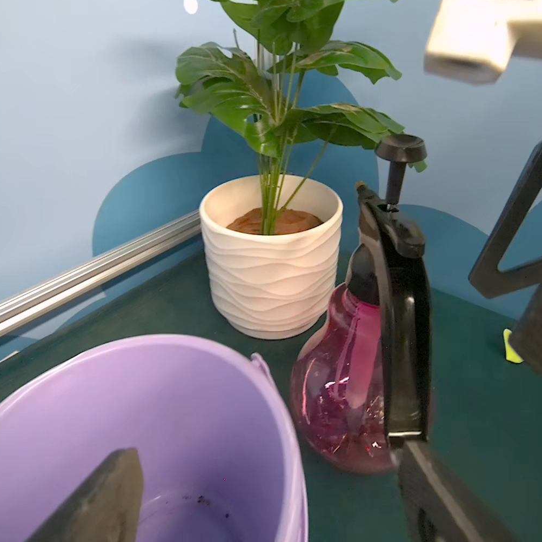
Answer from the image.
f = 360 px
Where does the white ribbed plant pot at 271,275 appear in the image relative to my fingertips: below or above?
above

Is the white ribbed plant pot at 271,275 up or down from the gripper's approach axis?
down

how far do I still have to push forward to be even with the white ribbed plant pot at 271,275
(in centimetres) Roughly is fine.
32

